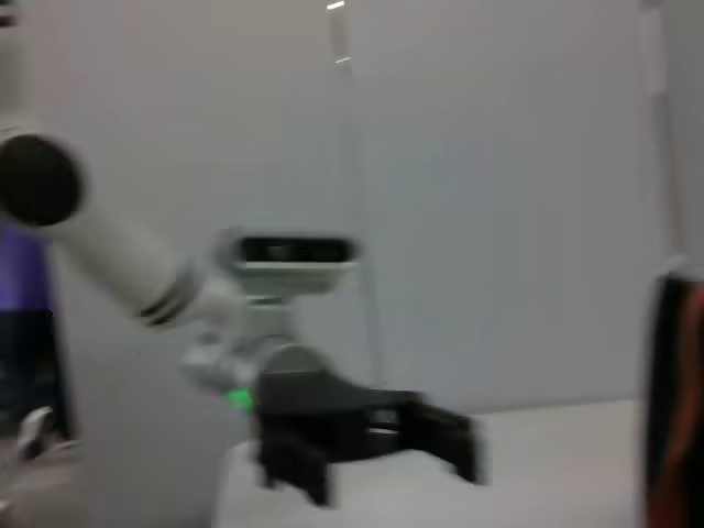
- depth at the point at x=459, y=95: 84.0 centimetres
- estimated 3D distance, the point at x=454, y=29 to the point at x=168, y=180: 40.0 centimetres
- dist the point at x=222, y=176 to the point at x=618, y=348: 55.1 centimetres
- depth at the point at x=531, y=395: 86.5 centimetres
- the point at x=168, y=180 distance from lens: 81.2 centimetres
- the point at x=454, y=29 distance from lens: 83.6 centimetres
